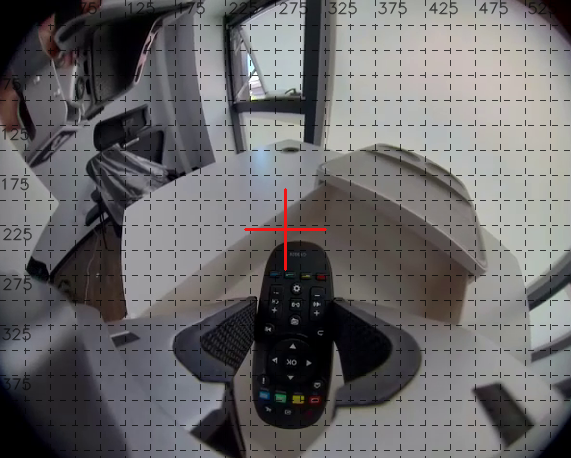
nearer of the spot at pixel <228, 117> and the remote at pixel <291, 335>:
the remote at pixel <291, 335>
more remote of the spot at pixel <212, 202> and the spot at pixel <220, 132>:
the spot at pixel <220, 132>
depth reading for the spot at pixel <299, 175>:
31.9 centimetres
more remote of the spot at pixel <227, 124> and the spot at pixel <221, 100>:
the spot at pixel <227, 124>
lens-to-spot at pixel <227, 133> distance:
119.9 centimetres
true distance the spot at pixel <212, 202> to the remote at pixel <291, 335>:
25.2 centimetres
